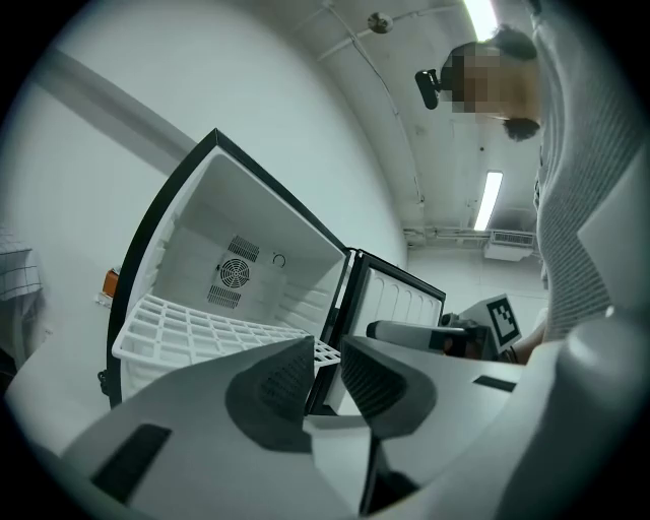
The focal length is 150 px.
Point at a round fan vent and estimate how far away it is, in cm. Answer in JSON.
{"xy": [236, 275], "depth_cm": 40.0}
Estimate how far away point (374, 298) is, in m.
0.404
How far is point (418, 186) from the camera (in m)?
2.001
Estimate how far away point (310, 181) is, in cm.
104.5
